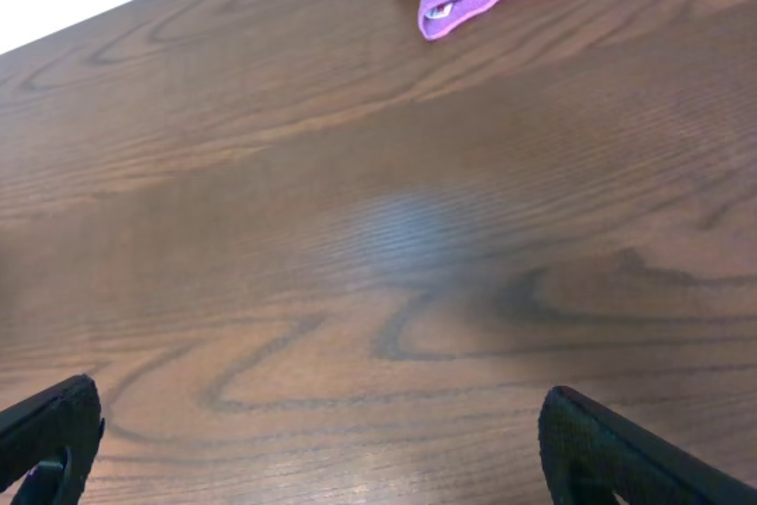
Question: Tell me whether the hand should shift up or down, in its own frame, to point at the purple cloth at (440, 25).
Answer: You'd move up.

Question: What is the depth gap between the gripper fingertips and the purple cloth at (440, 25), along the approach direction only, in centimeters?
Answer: About 41 centimeters, forward only.

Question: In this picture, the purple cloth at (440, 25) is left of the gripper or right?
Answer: Easy: right.

